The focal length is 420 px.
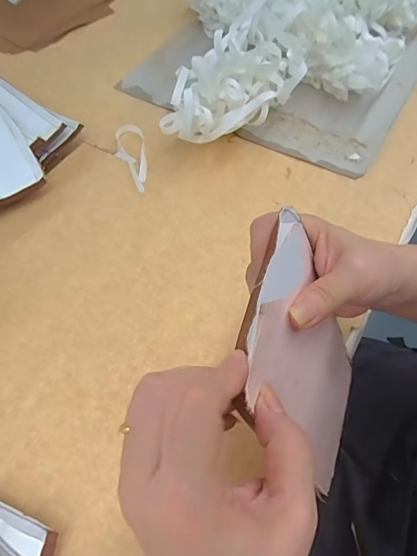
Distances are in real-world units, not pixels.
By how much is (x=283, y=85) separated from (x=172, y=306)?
281 millimetres

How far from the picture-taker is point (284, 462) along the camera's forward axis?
0.174 meters

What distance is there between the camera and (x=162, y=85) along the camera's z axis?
0.570 meters

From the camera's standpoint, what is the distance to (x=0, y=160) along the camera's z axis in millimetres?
489

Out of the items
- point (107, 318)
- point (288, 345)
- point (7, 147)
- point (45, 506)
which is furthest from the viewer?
point (7, 147)

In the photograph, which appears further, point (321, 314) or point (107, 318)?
point (107, 318)

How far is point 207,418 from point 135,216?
0.341 meters

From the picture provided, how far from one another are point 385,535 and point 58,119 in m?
0.546

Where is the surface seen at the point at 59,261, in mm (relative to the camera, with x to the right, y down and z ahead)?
(-152, -18, 438)

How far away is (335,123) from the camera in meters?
0.532

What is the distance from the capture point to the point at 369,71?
482mm

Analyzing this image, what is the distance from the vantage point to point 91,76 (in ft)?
1.970

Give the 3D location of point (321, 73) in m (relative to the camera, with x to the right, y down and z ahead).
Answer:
(0.149, -0.270, 0.541)

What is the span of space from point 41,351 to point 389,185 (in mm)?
405

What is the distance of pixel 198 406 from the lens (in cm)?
15.2

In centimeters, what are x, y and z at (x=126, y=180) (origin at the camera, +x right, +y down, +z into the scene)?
(-9.4, -11.4, 48.8)

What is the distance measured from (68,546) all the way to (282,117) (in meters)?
0.506

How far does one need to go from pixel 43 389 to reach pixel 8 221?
0.201 m

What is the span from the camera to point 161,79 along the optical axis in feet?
1.895

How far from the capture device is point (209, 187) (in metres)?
0.480

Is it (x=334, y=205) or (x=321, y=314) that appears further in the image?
(x=334, y=205)

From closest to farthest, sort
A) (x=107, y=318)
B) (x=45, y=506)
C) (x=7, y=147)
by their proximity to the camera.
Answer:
(x=45, y=506), (x=107, y=318), (x=7, y=147)

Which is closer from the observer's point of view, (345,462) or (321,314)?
(321,314)
